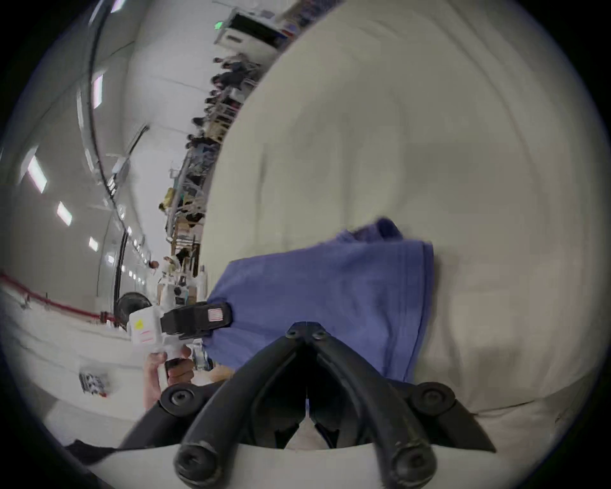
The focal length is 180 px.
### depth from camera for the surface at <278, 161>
36.0 centimetres

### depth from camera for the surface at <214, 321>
23.6 centimetres

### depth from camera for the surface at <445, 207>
11.9 centimetres

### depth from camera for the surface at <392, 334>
12.9 centimetres

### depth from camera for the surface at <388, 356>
12.8 centimetres

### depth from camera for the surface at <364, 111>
19.7 centimetres

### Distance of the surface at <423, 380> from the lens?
10.5 centimetres

